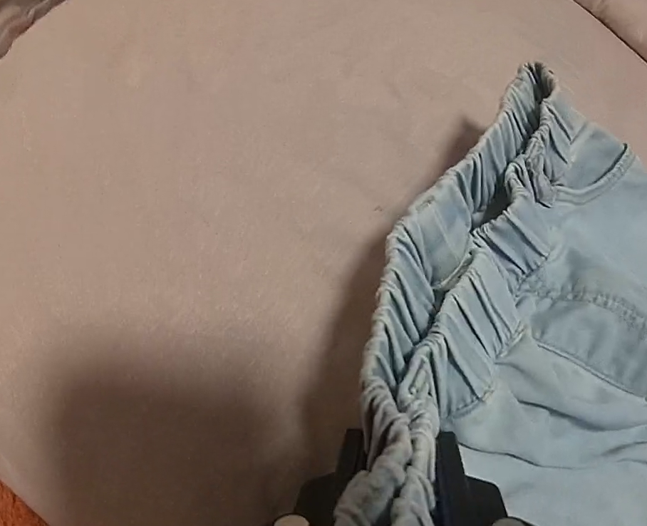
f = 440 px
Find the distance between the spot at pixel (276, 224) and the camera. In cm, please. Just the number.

16.1

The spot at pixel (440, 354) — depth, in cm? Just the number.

11.5

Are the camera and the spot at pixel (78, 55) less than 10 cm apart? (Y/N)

N

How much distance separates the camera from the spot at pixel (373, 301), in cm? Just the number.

15.3

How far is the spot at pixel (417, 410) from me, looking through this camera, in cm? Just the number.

10.5

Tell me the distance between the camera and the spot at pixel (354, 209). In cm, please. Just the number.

17.3

